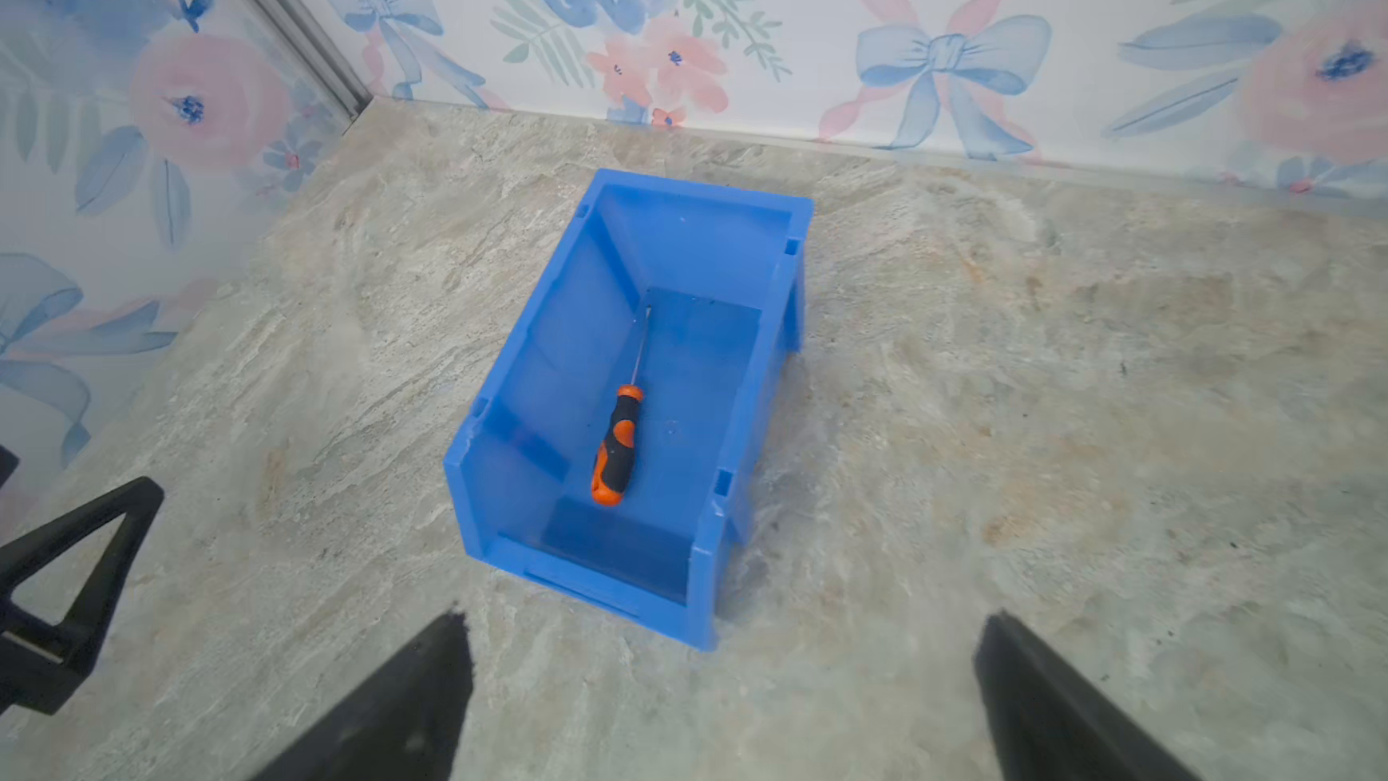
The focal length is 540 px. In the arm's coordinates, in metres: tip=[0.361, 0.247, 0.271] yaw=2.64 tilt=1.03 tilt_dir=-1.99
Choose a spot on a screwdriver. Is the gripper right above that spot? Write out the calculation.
Screwdriver: at (614, 459)
Spot straight below the gripper: (795, 677)
Gap right in the picture: about -0.113 m
Gap up in the picture: about 0.121 m
Picture right, in the arm's axes = (cos(yaw), sin(yaw)) = (cos(2.64), sin(2.64)) = (-0.877, 0.481)
Picture up, in the arm's axes = (-sin(yaw), cos(yaw)) = (-0.481, -0.877)
Move = gap right * picture right + gap up * picture up = -0.113 * (-0.877, 0.481) + 0.121 * (-0.481, -0.877) = (0.041, -0.160) m
New position = tip + move = (0.361, 0.247) + (0.041, -0.160) = (0.402, 0.087) m
Distance to move = sqrt(0.041^2 + (-0.160)^2) = 0.165 m
Lined up (within 0.02 m)? 0.165 >= 0.02, so no
